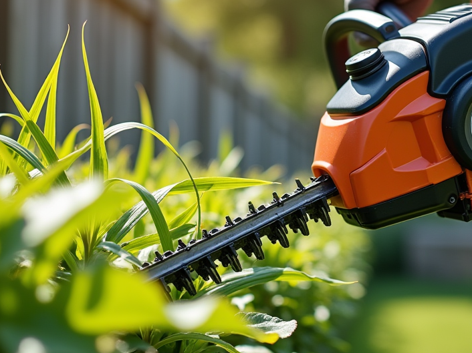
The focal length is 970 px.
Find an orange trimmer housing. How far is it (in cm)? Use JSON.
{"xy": [463, 110], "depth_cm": 103.4}
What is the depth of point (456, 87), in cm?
105.0
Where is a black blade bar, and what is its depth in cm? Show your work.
Position in the image: (245, 228)
Endpoints: (146, 273), (335, 188)
Apparent size = sqrt((335 - 146)**2 + (273 - 188)**2) = 207 px
True size ~ 21.0 cm
Distance = focal length * true size / apparent size = 970 * 21.0 / 207 = 98.4 cm
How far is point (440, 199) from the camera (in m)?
1.044
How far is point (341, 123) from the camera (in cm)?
102.2
